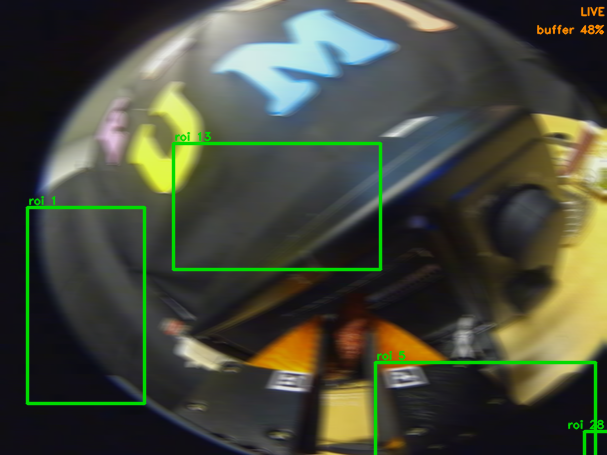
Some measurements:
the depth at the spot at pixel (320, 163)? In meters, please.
0.394 metres
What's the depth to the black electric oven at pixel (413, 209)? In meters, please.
0.058 metres
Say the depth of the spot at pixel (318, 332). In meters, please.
0.113 metres
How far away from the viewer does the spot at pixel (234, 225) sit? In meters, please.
0.518 metres
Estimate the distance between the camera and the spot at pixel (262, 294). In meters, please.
0.096 metres
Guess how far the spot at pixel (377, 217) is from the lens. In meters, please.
0.063 metres
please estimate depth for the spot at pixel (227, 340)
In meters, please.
0.187 metres
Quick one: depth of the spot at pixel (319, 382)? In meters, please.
0.065 metres
